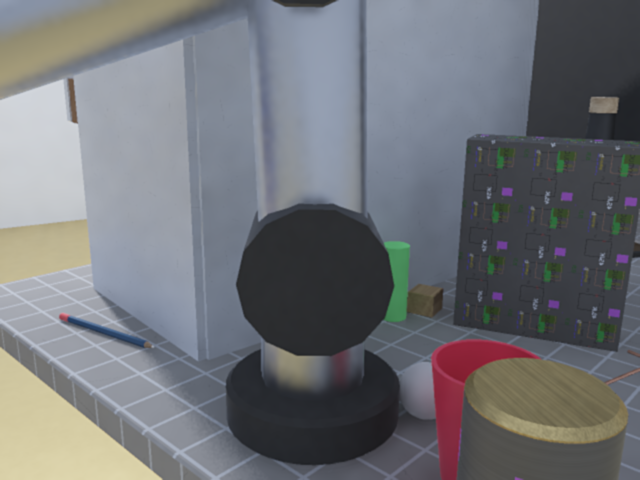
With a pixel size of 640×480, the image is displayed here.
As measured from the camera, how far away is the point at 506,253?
23.56 inches

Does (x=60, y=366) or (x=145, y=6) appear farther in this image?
(x=60, y=366)

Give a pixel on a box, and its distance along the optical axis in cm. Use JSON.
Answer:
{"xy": [547, 237], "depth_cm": 57.9}

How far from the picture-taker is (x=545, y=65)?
0.983m

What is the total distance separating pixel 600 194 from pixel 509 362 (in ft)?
0.990

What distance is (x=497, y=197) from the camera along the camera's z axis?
0.589 meters

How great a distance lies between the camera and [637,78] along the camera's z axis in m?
0.791

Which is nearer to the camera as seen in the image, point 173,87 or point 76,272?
point 173,87

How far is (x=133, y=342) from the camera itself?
0.581 m

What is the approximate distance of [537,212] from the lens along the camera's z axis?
0.578 meters

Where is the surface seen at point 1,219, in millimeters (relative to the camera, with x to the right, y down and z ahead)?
(-1987, -128, 3770)

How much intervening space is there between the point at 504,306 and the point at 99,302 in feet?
1.464

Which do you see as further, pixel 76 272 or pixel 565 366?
pixel 76 272

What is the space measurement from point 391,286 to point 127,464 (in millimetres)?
1366

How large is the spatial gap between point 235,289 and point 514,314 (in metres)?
0.281

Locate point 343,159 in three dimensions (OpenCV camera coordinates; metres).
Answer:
(0.015, -0.051, 0.383)

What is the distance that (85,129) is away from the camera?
66.8cm

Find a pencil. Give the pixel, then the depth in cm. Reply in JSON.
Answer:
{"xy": [105, 331], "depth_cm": 60.2}

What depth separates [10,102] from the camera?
11.972 ft
